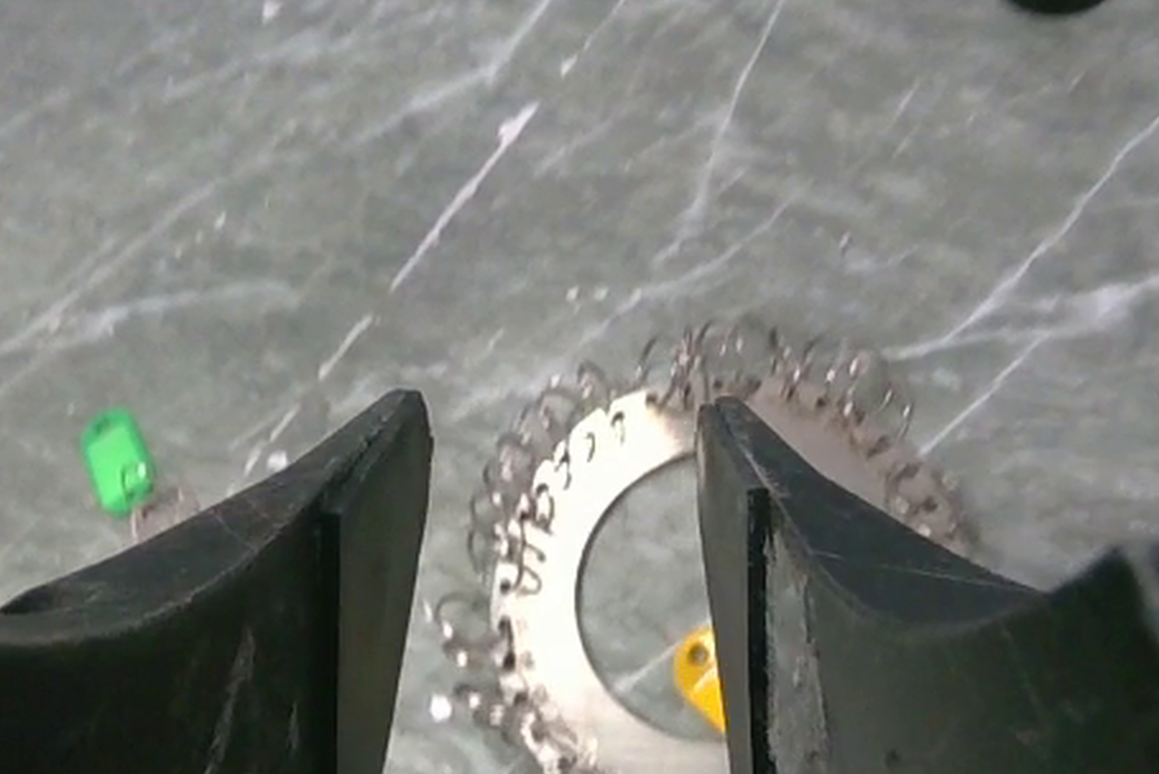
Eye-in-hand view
### Suppose a bug flipped the camera feed horizontally. Would the green key located at x=113, y=445 then show up to the right or left of the yellow key located at x=693, y=657?
right

### If the image is covered over from the bottom upward, is the green key located at x=113, y=445 hidden before the yellow key located at x=693, y=657?
no

### Working right-to-left across the frame, which of the yellow key located at x=693, y=657 and the green key located at x=113, y=445 gets handled last, the green key located at x=113, y=445 or the yellow key located at x=693, y=657?
the green key

